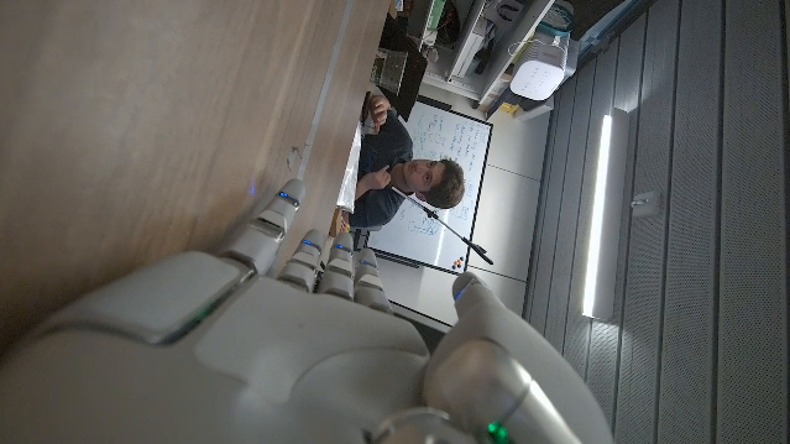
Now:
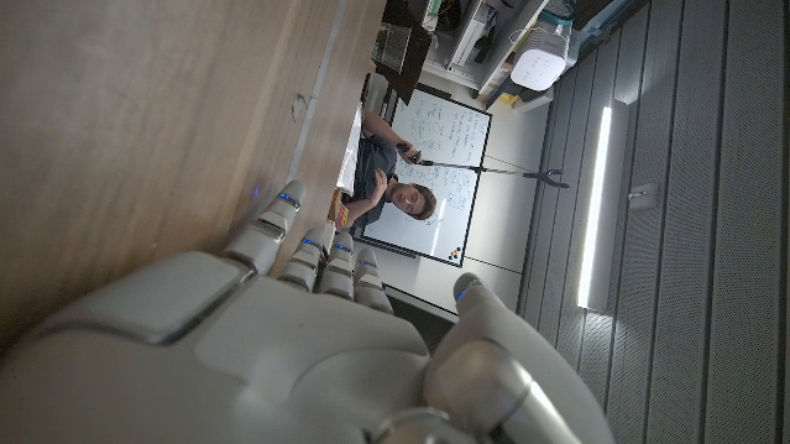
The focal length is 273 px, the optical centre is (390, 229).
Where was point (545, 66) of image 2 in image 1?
[544, 76]
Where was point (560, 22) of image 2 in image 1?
[558, 34]
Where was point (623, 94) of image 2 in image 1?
[623, 102]
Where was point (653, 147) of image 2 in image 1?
[654, 155]
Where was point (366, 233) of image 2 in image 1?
[370, 243]
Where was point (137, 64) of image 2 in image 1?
[152, 183]
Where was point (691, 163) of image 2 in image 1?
[693, 171]
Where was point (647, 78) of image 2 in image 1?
[646, 86]
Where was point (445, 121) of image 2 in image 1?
[446, 132]
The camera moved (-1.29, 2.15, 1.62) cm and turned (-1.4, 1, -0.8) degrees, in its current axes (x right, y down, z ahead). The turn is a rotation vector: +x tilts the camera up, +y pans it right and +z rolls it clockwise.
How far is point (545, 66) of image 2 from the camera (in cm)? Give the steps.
Match in image 1: (544, 76)
Lens distortion: small, but non-square pixels can throw off triangulation
Estimated depth ≈ 180.5 cm
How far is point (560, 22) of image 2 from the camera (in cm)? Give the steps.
Match in image 1: (558, 34)
Lens distortion: small, but non-square pixels can throw off triangulation
Estimated depth ≈ 175.9 cm
